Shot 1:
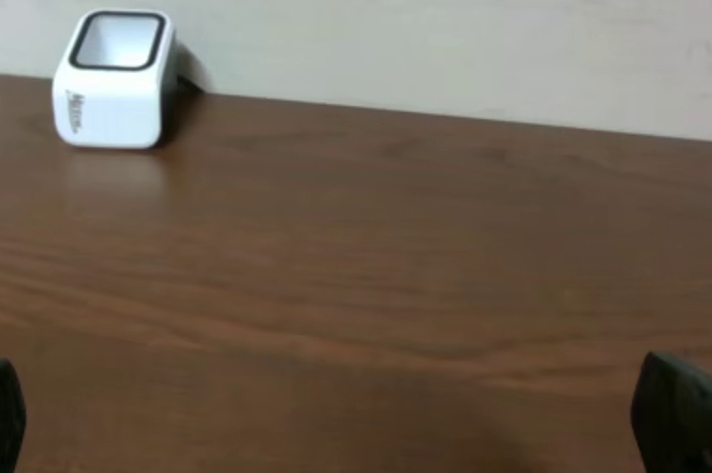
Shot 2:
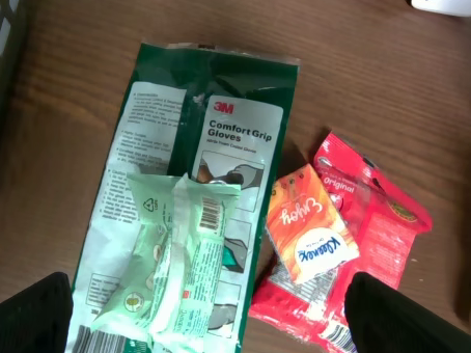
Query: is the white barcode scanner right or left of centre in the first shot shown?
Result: left
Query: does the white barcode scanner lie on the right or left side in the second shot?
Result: right
